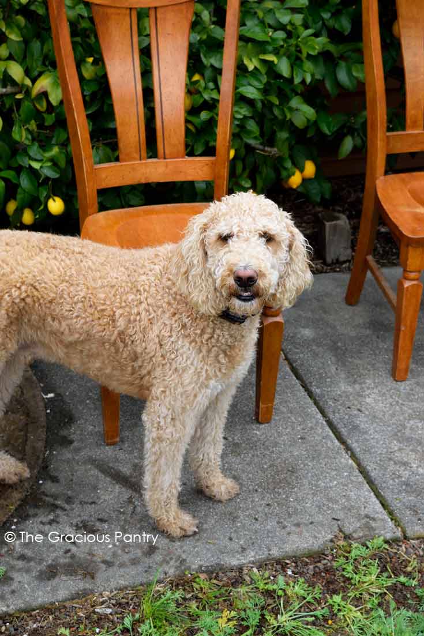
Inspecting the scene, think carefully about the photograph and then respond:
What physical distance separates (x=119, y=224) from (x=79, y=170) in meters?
0.28

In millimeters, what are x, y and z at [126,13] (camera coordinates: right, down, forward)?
(-357, -1266, 2869)

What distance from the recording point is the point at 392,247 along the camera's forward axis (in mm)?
4492

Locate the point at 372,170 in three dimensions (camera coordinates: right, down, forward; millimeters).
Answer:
(802, -733, 3439)

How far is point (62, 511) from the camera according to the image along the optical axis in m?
2.57

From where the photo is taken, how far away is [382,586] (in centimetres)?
229

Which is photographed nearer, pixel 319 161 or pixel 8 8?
pixel 8 8

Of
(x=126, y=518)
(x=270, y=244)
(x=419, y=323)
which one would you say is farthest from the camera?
(x=419, y=323)

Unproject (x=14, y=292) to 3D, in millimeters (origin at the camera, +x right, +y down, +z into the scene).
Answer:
(-632, -81, 2211)

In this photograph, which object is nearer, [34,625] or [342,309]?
[34,625]

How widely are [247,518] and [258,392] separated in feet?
1.97

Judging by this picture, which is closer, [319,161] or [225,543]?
[225,543]

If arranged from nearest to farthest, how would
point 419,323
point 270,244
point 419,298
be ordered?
point 270,244, point 419,298, point 419,323

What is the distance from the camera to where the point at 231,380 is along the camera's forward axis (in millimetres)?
2375

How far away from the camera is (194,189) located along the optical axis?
383cm

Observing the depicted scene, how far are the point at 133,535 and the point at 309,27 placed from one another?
112 inches

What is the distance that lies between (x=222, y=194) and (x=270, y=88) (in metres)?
0.94

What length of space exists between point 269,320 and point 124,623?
1248mm

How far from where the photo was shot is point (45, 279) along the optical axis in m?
2.23

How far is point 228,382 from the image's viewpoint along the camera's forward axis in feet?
7.75

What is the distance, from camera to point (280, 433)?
2969 mm

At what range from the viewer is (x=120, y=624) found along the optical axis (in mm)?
2156

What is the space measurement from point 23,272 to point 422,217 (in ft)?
5.94
